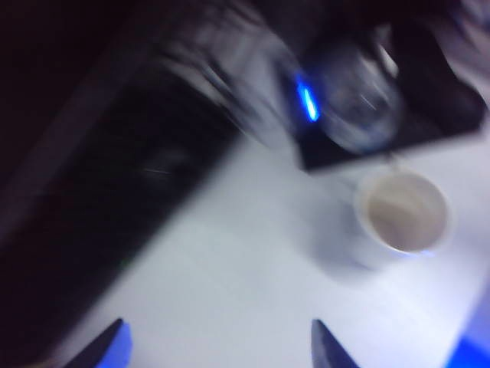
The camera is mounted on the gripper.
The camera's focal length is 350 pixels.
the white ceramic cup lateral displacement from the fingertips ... 18.2 centimeters to the right
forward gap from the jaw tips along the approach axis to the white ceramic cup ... 23.0 centimeters
